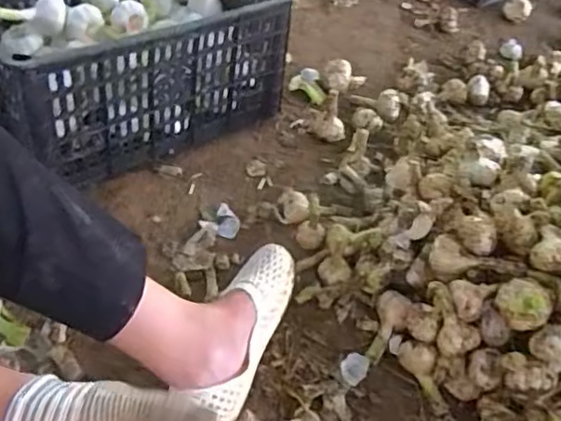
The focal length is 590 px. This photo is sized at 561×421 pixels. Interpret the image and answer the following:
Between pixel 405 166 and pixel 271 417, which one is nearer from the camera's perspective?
pixel 271 417

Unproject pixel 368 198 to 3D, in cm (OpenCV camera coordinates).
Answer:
(13.6, -1.9, 90.5)

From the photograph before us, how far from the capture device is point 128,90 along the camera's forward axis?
31.19 inches

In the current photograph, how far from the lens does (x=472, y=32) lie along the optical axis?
138.8cm

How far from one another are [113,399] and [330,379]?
1.416 ft

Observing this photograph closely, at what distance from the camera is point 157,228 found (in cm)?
82.8

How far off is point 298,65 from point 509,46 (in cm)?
48.2

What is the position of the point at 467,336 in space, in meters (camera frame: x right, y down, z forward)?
(0.213, 0.144, 0.672)

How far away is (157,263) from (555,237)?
1.634ft

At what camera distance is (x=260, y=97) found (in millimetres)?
987

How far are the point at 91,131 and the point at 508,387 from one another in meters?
0.606

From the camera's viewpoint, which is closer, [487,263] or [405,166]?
[487,263]

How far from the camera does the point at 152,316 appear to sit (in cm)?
59.4

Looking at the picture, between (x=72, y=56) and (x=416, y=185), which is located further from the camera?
(x=416, y=185)

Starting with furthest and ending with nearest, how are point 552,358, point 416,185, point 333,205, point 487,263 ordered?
1. point 333,205
2. point 416,185
3. point 487,263
4. point 552,358

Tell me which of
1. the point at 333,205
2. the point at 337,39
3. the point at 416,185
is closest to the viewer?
the point at 416,185

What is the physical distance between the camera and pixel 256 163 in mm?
937

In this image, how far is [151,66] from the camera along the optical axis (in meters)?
0.788

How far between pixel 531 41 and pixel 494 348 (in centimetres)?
103.3

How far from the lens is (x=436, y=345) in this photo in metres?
0.689

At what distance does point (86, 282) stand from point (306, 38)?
3.256 ft

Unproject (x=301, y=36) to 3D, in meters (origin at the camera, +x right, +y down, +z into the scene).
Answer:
(0.051, -0.412, 1.375)

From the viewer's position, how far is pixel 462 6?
4.685 ft
